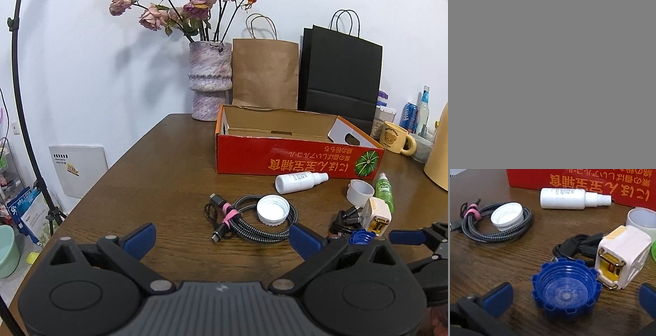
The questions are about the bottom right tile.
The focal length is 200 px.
Tell me if the open red cardboard box at pixel <603, 183> is beyond 8 inches from the camera. yes
Depth reading at the white charger at pixel <621, 258>? Reply in plain English. Its depth is about 5.8 inches.
What's the depth of the spot at pixel <609, 315> in this frame? Reply in plain English. It's 6.0 inches away.
Please tell me the depth of the blue cap at pixel <566, 290> as seen from the camera. Reply in plain English. About 6.0 inches from the camera.
Depth reading at the spot at pixel <620, 206>? Reply in plain English. Looks like 10.9 inches.
Okay, the white cap at pixel <507, 216> versus the spot at pixel <462, 324>: which one's closer to the camera? Reply in plain English. The spot at pixel <462, 324> is closest.
